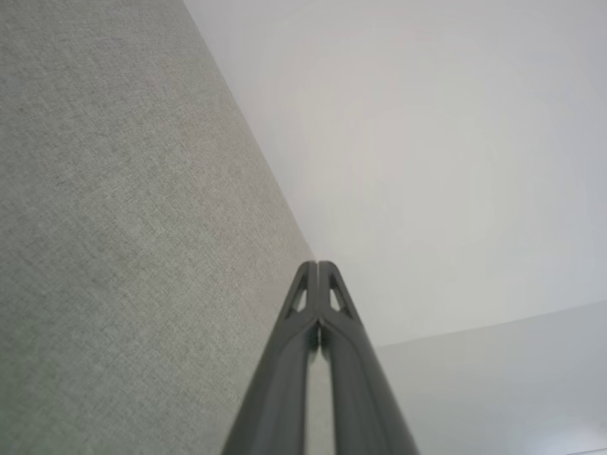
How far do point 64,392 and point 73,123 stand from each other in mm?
124

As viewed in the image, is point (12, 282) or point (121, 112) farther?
point (121, 112)

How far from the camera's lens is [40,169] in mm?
139

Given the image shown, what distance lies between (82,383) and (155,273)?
0.060 m

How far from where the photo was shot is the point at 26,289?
0.126m

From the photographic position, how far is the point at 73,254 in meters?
0.144

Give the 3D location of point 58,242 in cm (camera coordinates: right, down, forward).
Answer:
(-10.7, 0.6, 13.9)

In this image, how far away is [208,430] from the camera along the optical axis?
0.183 metres

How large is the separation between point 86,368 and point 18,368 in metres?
0.025

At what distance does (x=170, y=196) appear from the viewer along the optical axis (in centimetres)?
20.4

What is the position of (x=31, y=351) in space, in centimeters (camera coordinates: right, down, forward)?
(-10.6, 4.9, 12.3)

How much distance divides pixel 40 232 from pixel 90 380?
2.66 inches

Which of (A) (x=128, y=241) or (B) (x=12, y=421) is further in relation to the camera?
(A) (x=128, y=241)

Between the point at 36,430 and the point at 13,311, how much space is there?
4.6 cm

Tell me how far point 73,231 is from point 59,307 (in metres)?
0.034

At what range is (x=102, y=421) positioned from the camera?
0.139 meters

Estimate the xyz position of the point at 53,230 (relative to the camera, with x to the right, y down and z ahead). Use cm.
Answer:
(-10.9, 0.1, 13.8)

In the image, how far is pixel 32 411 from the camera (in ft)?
0.391

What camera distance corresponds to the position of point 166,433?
16.2 centimetres

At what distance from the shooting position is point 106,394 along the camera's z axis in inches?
5.60
